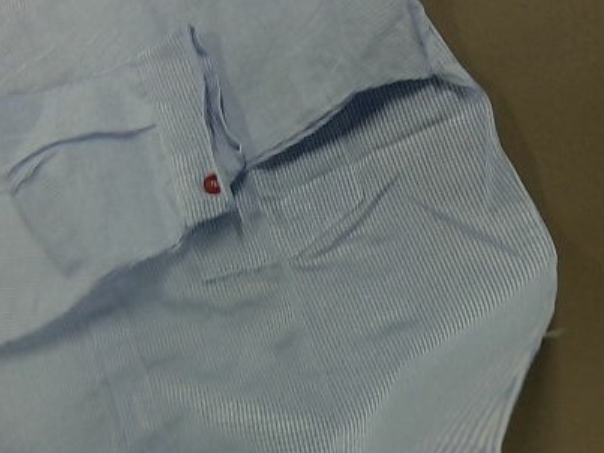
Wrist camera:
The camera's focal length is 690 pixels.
Need depth of pixel (291,99) from the camera. -> 417 mm
Need depth of pixel (459,225) from the camera. -> 377 mm
Need depth of pixel (429,33) from the camera. -> 391 mm
Need depth of pixel (78,338) from the camera. -> 453 mm
Need depth of pixel (276,203) from the camera. -> 414 mm
Need depth of pixel (296,5) from the camera. -> 421 mm
